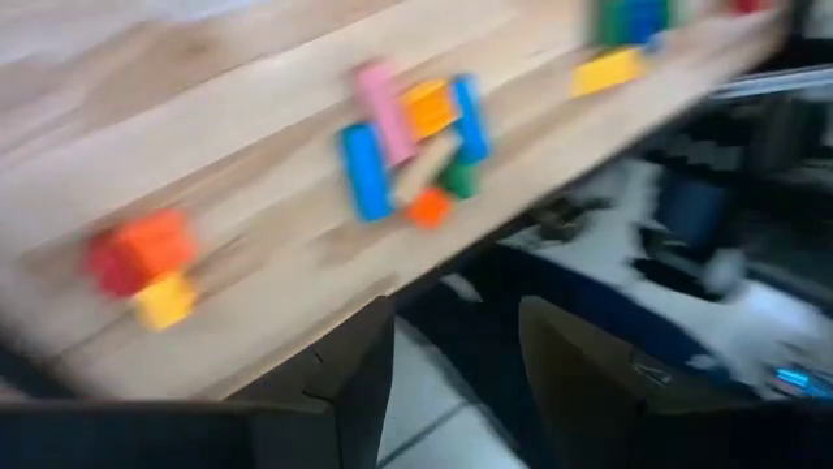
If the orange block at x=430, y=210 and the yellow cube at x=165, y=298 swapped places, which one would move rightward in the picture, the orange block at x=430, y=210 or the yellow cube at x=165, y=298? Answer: The yellow cube.
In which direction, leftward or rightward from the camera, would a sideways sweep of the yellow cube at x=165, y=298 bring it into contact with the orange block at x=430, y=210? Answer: Rightward.
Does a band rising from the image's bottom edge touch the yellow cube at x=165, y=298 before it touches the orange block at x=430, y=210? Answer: Yes.
